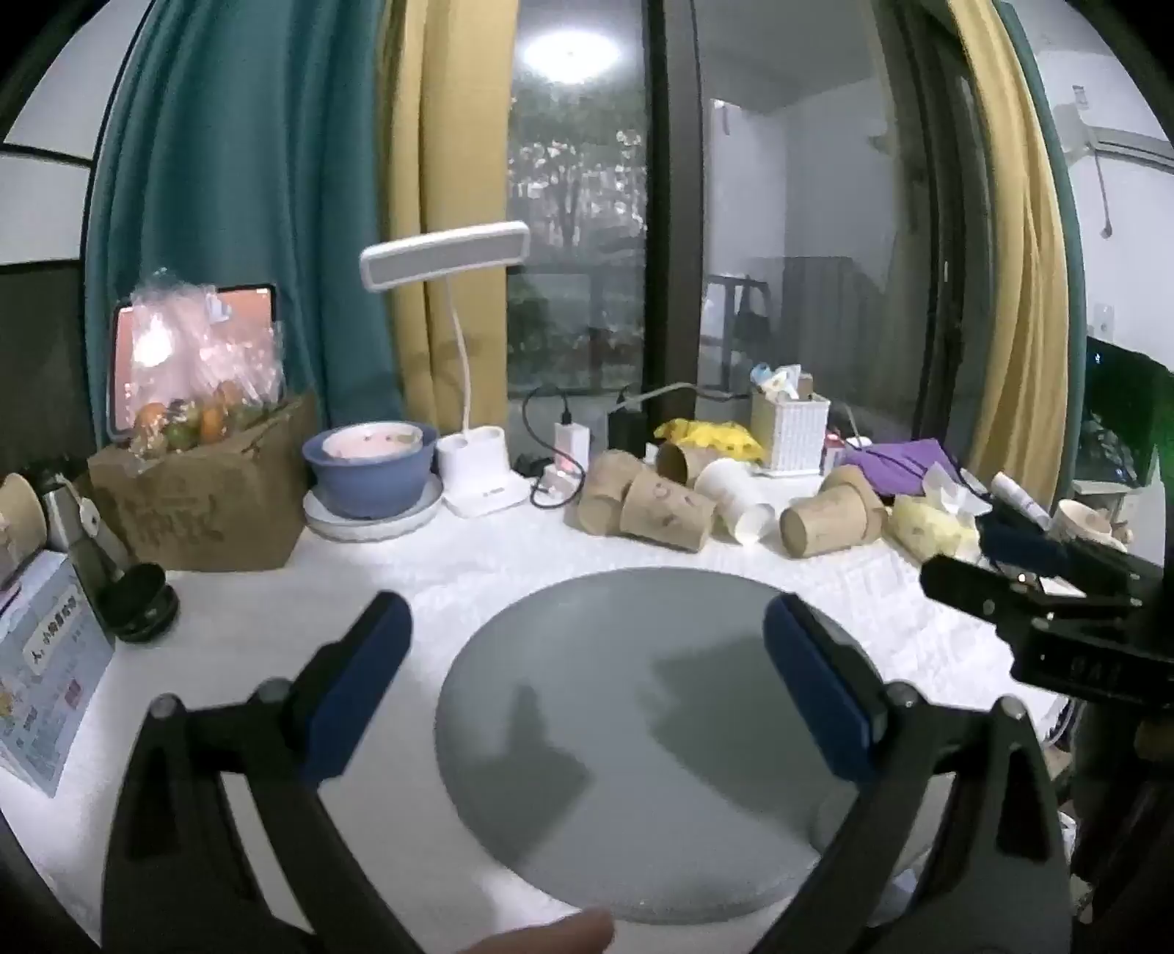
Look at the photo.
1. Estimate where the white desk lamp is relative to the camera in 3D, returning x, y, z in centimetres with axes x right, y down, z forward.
-13.1, 0.5, 55.0
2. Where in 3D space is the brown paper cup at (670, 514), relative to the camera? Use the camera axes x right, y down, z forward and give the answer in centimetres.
8.6, 3.9, 43.8
